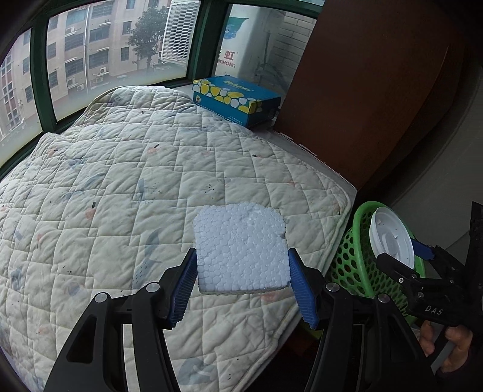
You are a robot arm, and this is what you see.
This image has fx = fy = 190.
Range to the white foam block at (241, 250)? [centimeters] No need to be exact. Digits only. 12
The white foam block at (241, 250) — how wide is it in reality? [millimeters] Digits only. 59
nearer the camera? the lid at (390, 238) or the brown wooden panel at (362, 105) lid
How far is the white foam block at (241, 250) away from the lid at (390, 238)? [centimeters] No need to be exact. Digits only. 20
